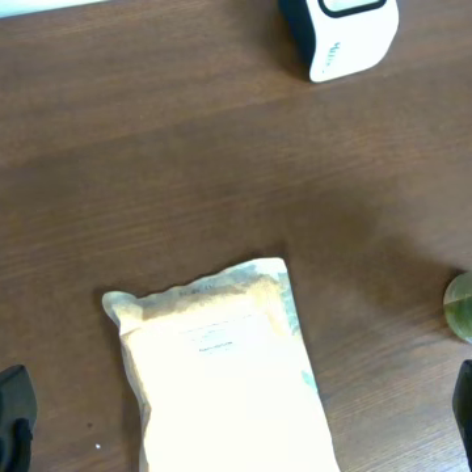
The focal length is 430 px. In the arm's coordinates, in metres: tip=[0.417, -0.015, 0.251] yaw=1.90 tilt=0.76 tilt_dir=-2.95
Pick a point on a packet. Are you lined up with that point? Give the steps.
Packet: at (218, 371)
Spot straight below the gripper: (203, 371)
Gap right in the picture ≈ 0.012 m
Gap up in the picture ≈ 0.000 m
Picture right, in the arm's axes = (cos(yaw), sin(yaw)) = (cos(1.90), sin(1.90)) = (-0.323, 0.946)
Picture up, in the arm's axes = (-sin(yaw), cos(yaw)) = (-0.946, -0.323)
Move = gap right × picture right + gap up × picture up = 0.012 × (-0.323, 0.946) + 0.000 × (-0.946, -0.323) = (-0.004, 0.011) m
New position = tip + move = (0.417, -0.015) + (-0.004, 0.011) = (0.413, -0.004) m
Length of the move = √((-0.004)² + 0.011²) = 0.012 m
Lined up (within 0.02 m)? 0.012 < 0.02, so yes
